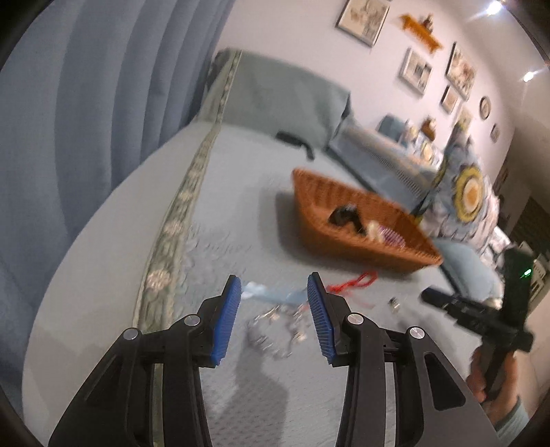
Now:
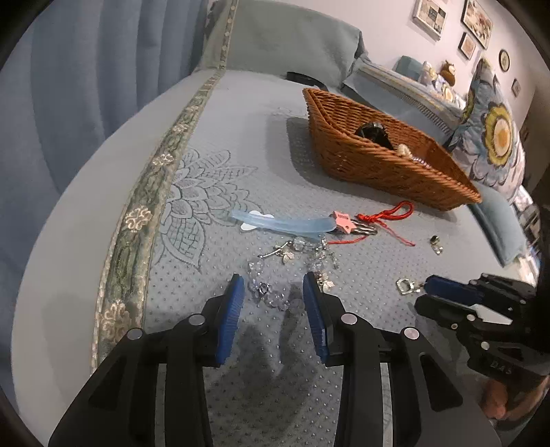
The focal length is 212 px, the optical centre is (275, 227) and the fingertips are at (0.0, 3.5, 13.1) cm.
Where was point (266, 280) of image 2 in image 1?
[259, 333]
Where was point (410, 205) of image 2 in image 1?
[374, 273]
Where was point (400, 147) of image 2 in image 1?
[368, 227]
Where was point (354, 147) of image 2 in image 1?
[327, 236]
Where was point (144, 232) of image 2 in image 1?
[166, 291]
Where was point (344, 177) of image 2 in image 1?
[321, 252]
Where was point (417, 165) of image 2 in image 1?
[379, 245]
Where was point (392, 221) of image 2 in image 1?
[356, 289]
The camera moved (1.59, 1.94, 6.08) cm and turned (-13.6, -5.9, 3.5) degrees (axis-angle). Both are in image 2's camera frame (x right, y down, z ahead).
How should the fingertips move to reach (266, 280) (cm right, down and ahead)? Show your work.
Same point in image 1: (259, 333)
Lens distortion: small
With the camera's turn undone = (259, 333) rotated by (13.6, 5.9, -3.5) degrees = (286, 276)
Parallax in x = 286 - 266 = 20 px
Pixels from centre = 286 - 275 = 11 px
Depth = (focal length * move right - pixels from centre * move ahead) / parallax = (212 * 1.59 - 11 * 6.08) / 20 = (337.08 - 66.88) / 20 = 270.2 / 20 = 13.5 cm
Right of the camera = (x - centre x) * depth / focal length = (266 - 275) * 13.5 / 212 = -0.6 cm
Down from the camera = (y - centre y) * depth / focal length = (280 - 227) * 13.5 / 212 = 3.4 cm
From the fingertips = (right, down, depth) - fingertips = (-0.6, 3.4, 13.5) - (0.0, 3.5, 13.1) = (-0.6, -0.1, 0.4) cm
Would closing now pinch that exact spot? yes
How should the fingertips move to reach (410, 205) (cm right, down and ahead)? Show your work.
Same point in image 1: (374, 273)
Lens distortion: too large to triangulate
Estimated depth ≈ 22.1 cm
Right of the camera ≈ 16.6 cm
Down from the camera ≈ -2.7 cm
From the fingertips = (right, down, depth) - fingertips = (16.6, -2.7, 22.1) - (0.0, 3.5, 13.1) = (16.6, -6.2, 9.0) cm
Would closing now pinch that exact spot? no
